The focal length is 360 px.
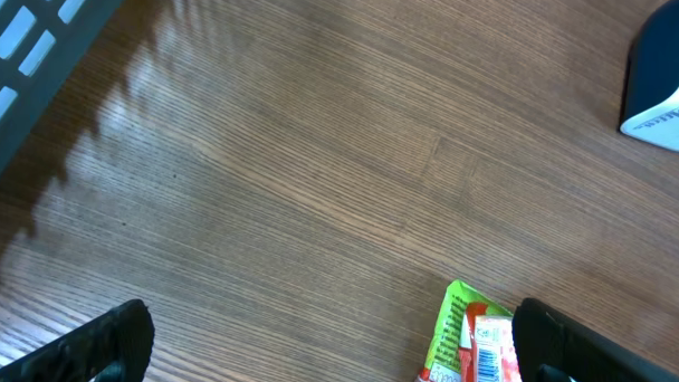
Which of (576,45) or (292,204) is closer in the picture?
(292,204)

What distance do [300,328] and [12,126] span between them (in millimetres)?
220

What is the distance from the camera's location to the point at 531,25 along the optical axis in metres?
0.329

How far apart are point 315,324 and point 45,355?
206 millimetres

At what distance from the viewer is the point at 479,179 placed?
0.980 feet

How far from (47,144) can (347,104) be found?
212 millimetres

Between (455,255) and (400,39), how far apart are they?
7.14 inches

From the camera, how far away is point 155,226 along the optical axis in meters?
0.246

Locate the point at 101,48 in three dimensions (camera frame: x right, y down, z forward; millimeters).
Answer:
(-170, -101, 253)

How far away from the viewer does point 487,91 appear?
31.1cm

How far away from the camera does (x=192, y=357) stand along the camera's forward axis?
0.239m

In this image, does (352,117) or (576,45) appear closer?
(352,117)

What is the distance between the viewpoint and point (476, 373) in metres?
0.249

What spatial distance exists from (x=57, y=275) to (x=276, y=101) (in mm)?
188

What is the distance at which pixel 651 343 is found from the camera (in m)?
0.309

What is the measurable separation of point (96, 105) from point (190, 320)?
0.162 meters

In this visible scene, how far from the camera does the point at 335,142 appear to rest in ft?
0.915

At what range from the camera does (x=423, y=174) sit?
29.0 cm

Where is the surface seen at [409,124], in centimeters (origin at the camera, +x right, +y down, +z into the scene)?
(5.6, -5.3, 29.3)

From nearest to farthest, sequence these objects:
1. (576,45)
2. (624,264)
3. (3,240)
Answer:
(3,240), (624,264), (576,45)

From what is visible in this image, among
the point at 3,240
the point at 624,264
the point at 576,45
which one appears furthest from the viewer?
the point at 576,45

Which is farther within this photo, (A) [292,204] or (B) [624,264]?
(B) [624,264]

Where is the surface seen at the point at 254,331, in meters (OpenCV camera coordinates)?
(-0.059, 0.097, 0.249)
